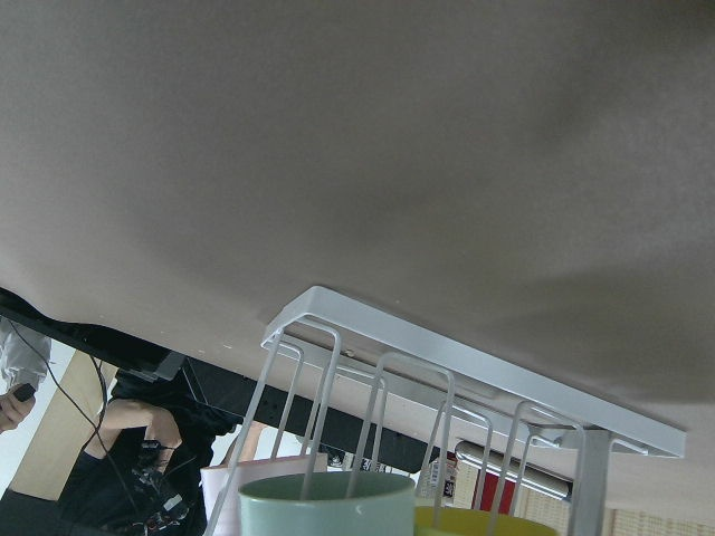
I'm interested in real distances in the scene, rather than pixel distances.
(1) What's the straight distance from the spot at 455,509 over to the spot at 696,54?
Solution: 25.2 centimeters
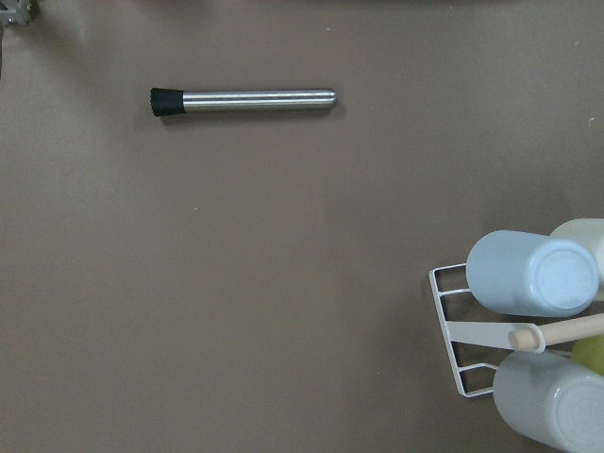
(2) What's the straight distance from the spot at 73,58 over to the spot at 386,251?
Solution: 42.3 centimeters
